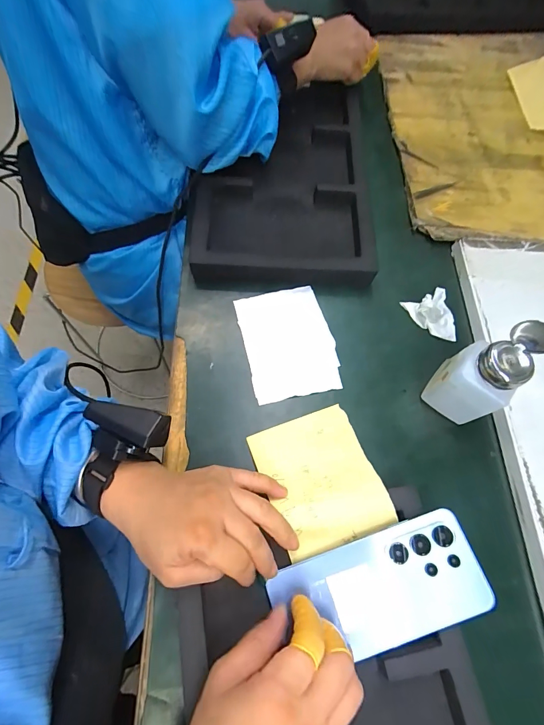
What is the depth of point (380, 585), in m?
0.281
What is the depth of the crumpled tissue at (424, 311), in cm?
40.9
